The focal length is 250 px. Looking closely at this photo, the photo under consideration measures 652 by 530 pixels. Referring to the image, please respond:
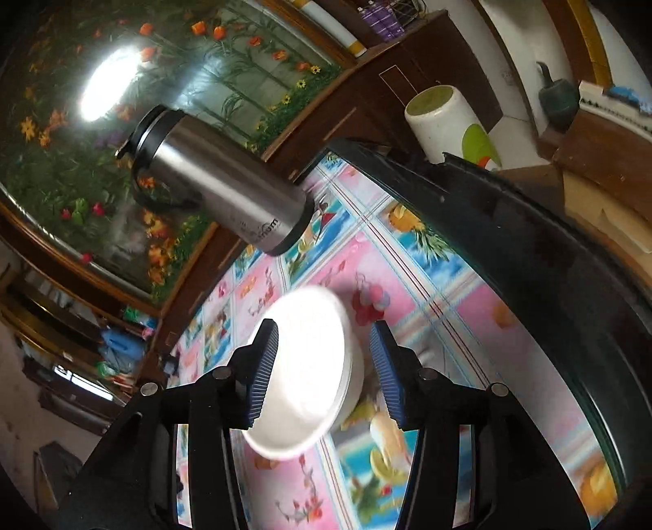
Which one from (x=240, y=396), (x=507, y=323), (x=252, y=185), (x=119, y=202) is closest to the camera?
(x=240, y=396)

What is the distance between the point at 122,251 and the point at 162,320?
1.662 feet

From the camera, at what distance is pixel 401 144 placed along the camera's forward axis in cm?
113.6

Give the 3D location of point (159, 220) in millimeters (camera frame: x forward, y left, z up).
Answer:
(1089, 847, 237)

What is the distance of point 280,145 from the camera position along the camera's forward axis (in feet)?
3.343

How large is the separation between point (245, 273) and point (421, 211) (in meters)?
0.373

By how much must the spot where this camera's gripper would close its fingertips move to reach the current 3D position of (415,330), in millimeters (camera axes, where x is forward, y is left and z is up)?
(59, -73, -15)

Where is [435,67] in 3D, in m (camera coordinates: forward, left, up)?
(0.803, -0.524, 0.921)

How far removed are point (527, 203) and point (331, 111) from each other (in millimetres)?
1055

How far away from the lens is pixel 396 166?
0.981 ft

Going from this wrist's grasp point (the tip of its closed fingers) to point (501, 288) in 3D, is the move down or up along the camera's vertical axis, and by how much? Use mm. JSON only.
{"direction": "up", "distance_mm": 21}

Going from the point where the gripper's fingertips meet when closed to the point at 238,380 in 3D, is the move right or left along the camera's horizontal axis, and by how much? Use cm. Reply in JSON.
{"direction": "left", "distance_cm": 3.1}

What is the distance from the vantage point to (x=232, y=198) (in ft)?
1.069

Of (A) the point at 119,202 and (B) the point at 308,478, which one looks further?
(A) the point at 119,202

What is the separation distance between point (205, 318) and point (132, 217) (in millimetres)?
950

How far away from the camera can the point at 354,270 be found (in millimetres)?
273

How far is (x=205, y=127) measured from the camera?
292mm

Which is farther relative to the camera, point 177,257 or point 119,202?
point 177,257

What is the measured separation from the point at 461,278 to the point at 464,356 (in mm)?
62

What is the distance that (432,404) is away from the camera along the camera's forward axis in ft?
0.209

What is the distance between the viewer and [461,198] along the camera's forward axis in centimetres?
20.6

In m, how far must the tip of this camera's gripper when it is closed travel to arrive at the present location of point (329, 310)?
0.072

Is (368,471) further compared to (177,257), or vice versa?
(177,257)

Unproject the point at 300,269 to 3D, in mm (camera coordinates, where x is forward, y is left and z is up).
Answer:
(353, 31, -4)

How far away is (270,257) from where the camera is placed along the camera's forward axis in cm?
44.3

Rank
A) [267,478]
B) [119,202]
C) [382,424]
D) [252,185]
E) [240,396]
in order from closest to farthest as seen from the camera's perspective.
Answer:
[240,396] → [382,424] → [267,478] → [252,185] → [119,202]

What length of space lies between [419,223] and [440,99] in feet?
2.884
